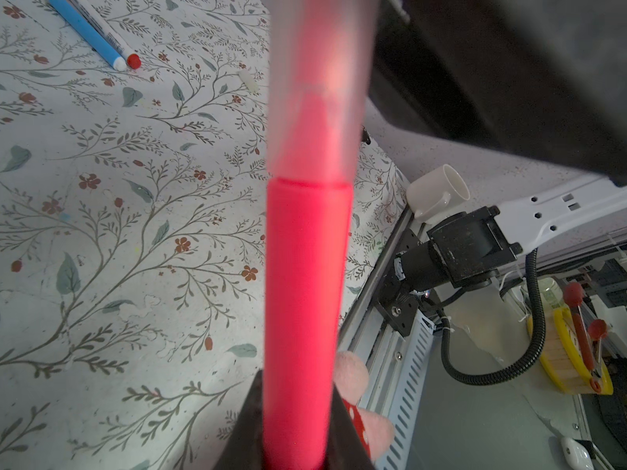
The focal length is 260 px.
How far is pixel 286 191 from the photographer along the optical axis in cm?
4.3

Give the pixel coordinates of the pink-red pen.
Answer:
(307, 285)

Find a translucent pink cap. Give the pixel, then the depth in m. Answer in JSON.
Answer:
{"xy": [319, 102], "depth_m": 0.040}

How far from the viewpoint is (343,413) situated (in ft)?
0.236

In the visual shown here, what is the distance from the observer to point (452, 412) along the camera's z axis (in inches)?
14.86

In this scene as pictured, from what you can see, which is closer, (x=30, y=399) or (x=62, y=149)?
(x=30, y=399)

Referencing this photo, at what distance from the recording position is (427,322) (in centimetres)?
43.3

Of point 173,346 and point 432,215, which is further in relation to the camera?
point 432,215

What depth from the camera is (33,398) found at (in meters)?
0.154

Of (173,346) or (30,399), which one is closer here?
(30,399)

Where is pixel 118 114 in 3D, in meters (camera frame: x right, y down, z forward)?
(-0.212, -0.123, 0.270)

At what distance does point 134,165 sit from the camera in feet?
0.841

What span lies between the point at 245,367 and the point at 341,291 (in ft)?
0.740

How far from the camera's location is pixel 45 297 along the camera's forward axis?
0.580 ft

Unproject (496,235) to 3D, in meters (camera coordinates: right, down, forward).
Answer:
(0.215, 0.000, 0.329)

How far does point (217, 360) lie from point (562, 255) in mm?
716

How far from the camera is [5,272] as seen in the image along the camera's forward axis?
0.554 feet

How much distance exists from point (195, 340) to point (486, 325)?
54.5cm

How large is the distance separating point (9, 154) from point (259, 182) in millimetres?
233
